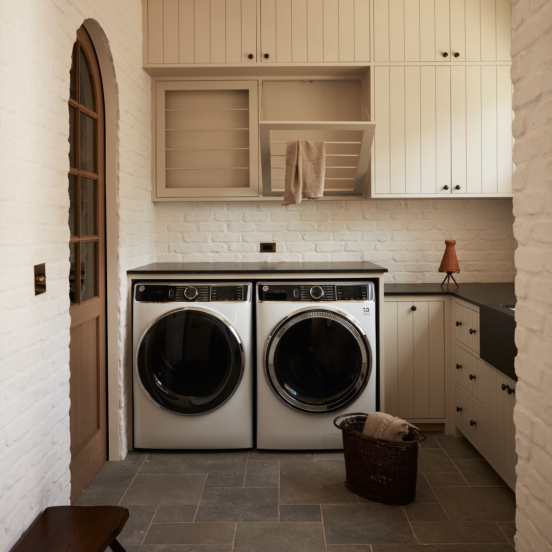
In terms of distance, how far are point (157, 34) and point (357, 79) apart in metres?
1.24

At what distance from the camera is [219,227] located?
3.25 metres

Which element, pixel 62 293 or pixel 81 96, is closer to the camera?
pixel 62 293

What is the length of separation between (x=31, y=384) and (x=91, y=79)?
4.81 feet

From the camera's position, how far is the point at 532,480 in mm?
1299

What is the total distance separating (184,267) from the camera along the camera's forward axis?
2.72 meters

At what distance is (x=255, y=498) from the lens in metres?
2.14

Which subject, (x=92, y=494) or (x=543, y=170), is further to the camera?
(x=92, y=494)

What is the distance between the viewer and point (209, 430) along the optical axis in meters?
2.60

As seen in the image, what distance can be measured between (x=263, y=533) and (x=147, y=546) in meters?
0.43

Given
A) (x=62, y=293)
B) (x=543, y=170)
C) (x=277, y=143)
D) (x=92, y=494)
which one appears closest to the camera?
(x=543, y=170)

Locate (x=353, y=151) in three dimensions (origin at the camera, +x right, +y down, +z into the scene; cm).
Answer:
(50, -80, 315)

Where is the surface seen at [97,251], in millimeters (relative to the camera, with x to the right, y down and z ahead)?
(-873, -119, 2396)

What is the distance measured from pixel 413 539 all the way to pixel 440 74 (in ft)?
8.07

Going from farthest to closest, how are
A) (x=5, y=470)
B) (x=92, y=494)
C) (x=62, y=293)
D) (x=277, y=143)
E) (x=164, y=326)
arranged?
(x=277, y=143)
(x=164, y=326)
(x=92, y=494)
(x=62, y=293)
(x=5, y=470)

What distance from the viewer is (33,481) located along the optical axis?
1.58 metres

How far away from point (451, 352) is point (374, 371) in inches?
19.7

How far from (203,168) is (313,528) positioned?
2.20 m

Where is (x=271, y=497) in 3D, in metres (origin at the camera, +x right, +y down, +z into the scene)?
(-0.02, 0.97, 2.15)

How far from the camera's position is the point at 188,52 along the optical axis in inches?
114

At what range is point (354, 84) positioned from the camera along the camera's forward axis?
314 centimetres

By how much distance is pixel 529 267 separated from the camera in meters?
1.27
